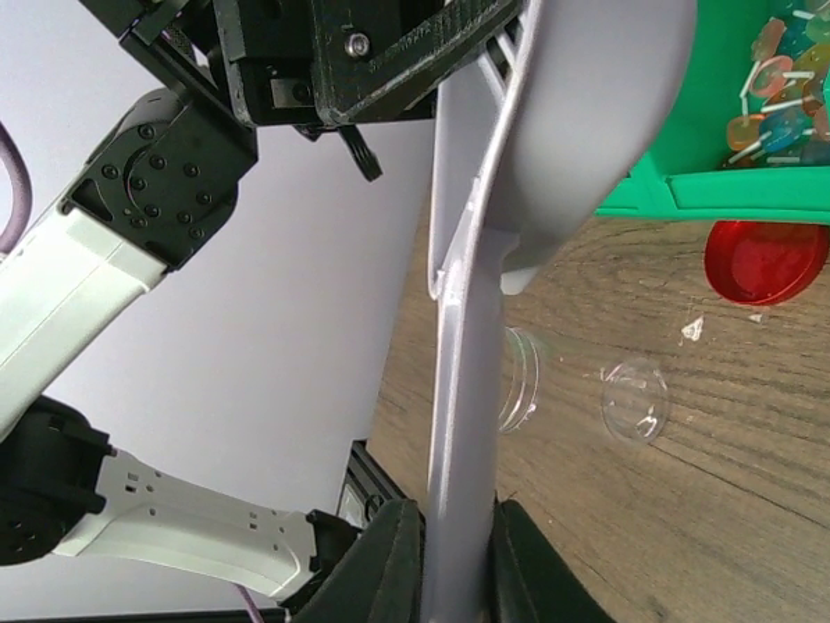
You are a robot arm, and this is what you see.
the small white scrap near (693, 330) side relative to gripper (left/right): right
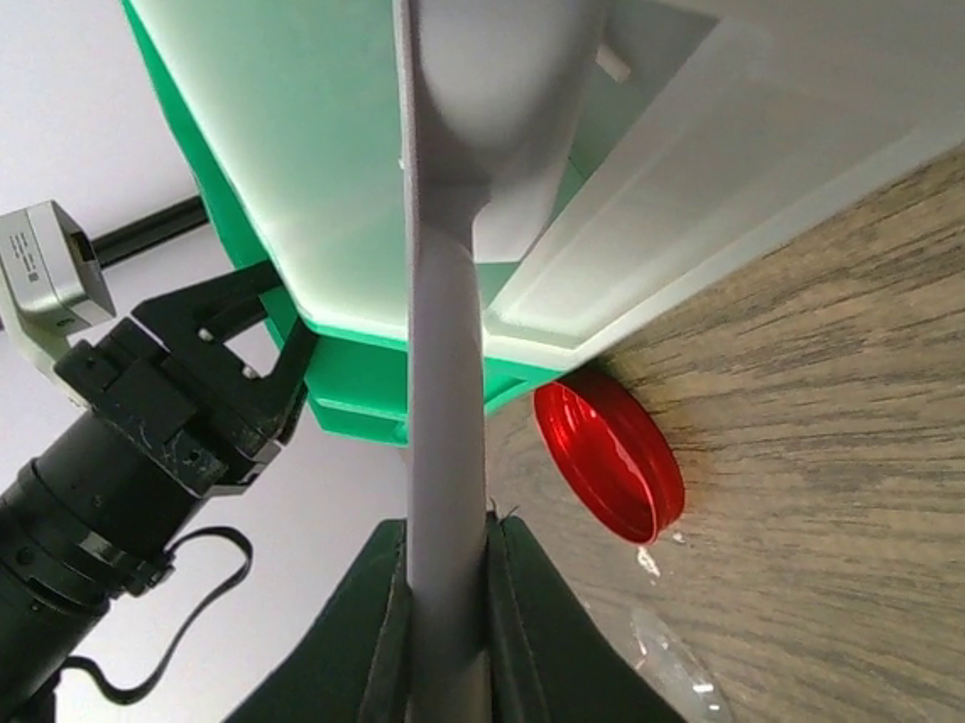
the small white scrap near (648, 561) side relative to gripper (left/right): right
